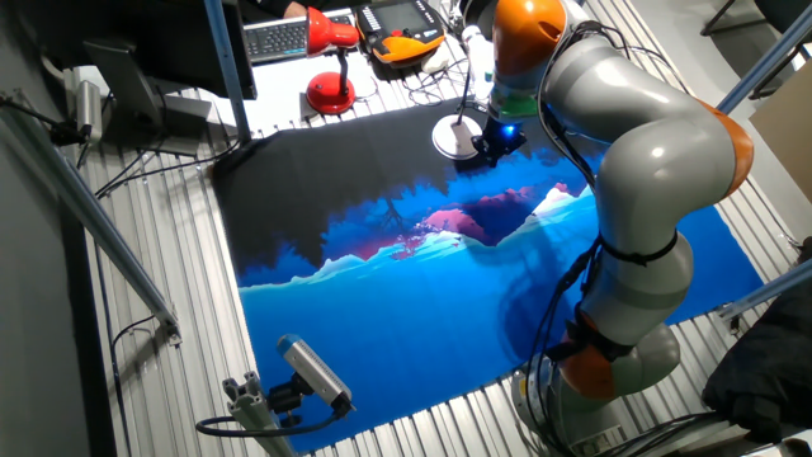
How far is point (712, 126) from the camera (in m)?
0.755
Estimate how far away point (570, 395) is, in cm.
98.4
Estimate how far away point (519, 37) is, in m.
0.991
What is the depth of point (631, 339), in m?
0.902
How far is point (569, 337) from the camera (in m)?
0.972
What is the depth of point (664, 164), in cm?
72.5
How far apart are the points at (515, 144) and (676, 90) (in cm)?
48.3
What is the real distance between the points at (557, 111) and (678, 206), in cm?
26.4
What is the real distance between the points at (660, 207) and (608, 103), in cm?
19.1
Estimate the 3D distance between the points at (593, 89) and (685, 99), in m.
0.127
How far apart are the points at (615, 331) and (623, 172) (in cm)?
28.8
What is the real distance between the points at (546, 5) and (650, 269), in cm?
47.5
